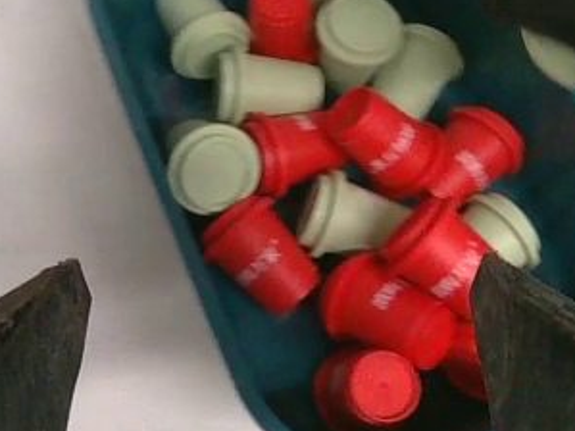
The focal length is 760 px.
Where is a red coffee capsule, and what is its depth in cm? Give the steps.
Location: (249, 241)
Edge pixels: (223, 213), (302, 300)
Size in the image = sqrt((302 - 223)^2 + (300 - 213)^2) = 118 px
Actual size: about 4.5 cm
Depth = focal length * actual size / size in the image = 760 * 4.5 / 118 = 29.0 cm
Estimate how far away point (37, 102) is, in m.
0.344
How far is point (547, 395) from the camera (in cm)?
10.9
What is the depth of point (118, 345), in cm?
30.1
